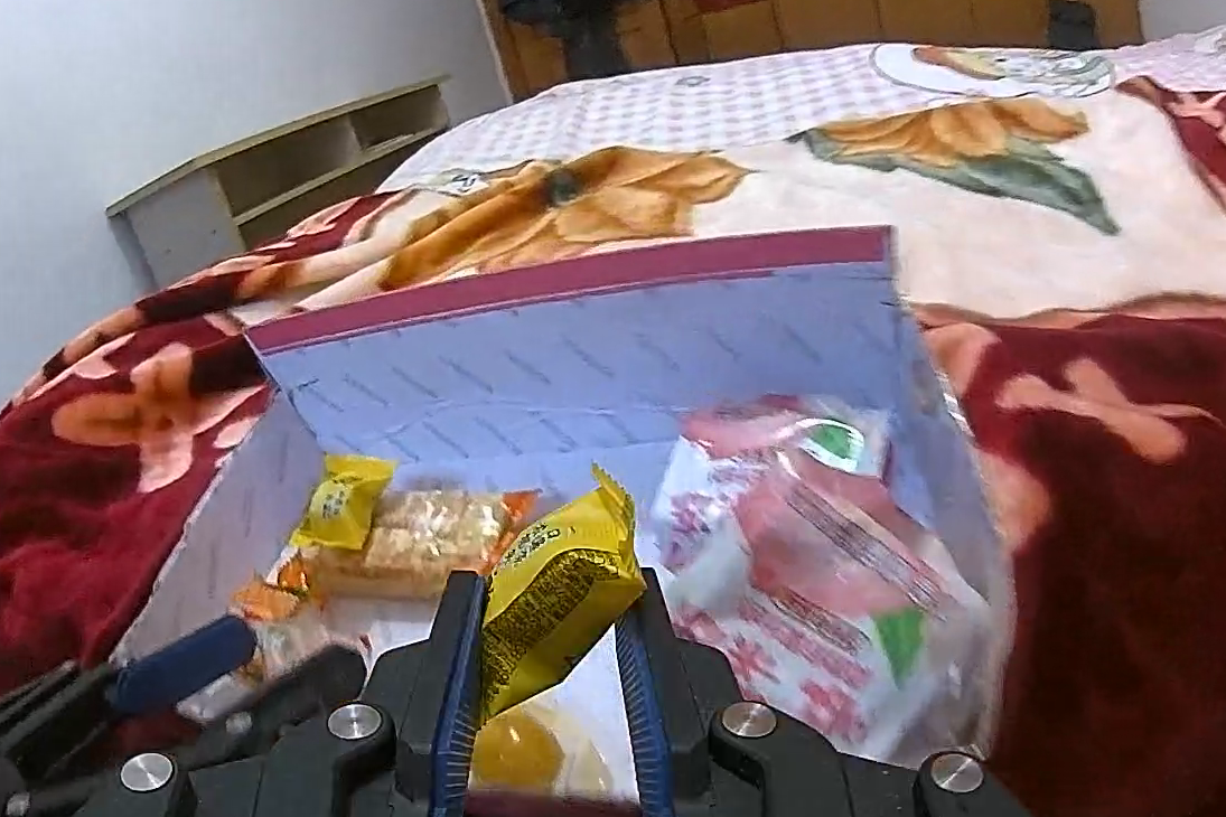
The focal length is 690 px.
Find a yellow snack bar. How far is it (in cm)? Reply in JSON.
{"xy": [569, 572], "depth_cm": 10.5}
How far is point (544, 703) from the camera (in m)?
0.203
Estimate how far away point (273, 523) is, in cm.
30.4
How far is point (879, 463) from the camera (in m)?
0.196
